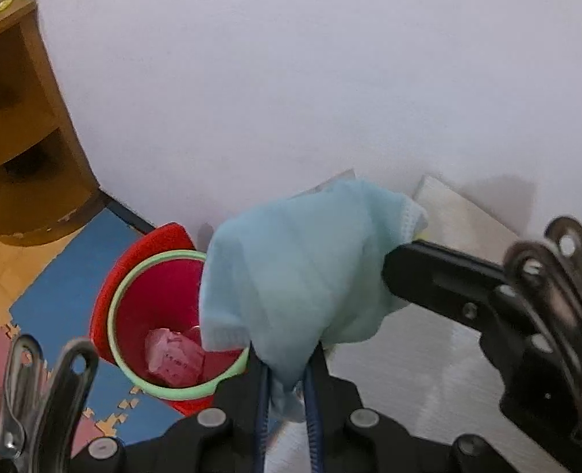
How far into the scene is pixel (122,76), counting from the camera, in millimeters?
519 millimeters

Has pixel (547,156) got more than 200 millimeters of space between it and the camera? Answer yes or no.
Yes

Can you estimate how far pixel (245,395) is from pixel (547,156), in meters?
0.329 meters

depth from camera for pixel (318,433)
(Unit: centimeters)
7.7 centimeters

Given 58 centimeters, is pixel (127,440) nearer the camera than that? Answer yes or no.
No

